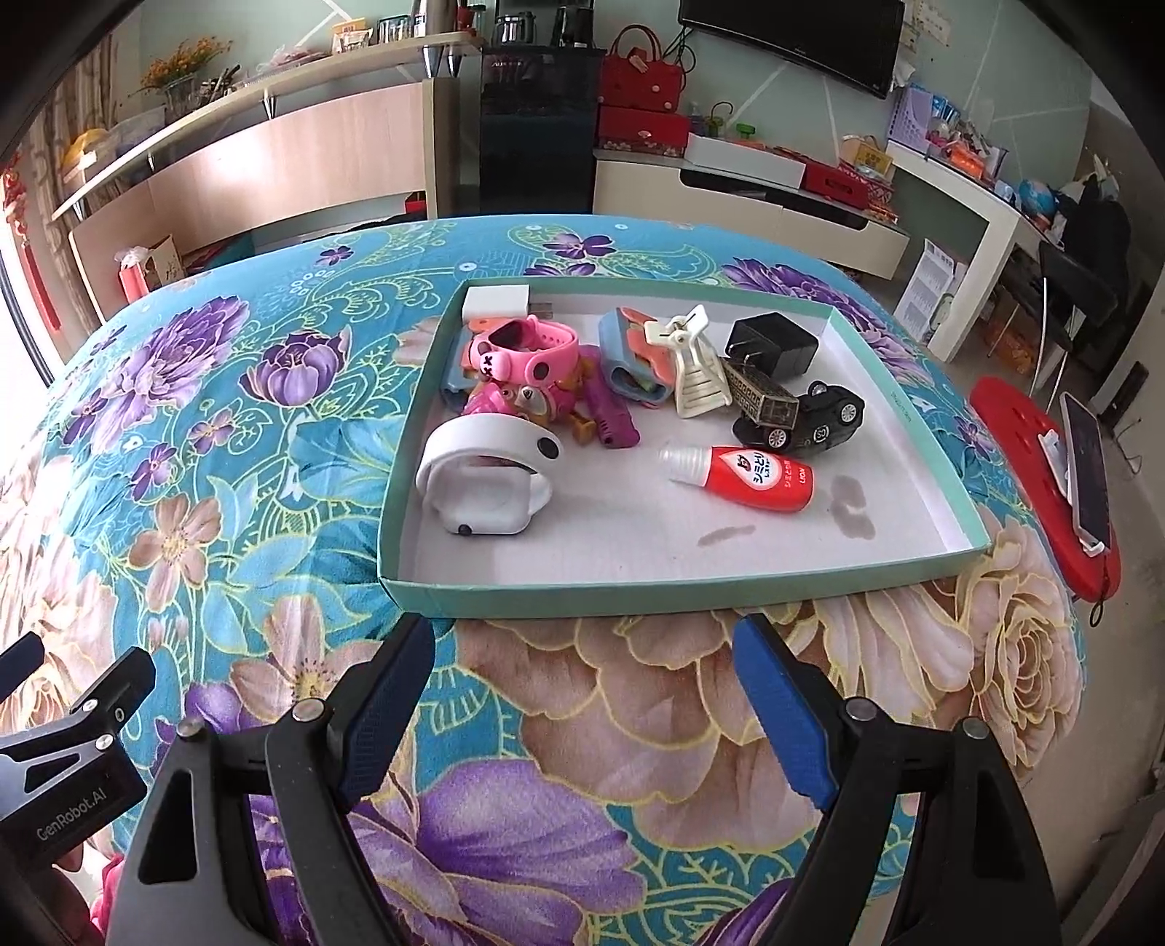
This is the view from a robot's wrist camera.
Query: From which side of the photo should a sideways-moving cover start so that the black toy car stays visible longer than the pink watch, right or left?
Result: Left
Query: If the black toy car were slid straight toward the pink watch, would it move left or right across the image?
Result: Left
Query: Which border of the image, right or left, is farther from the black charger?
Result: Left
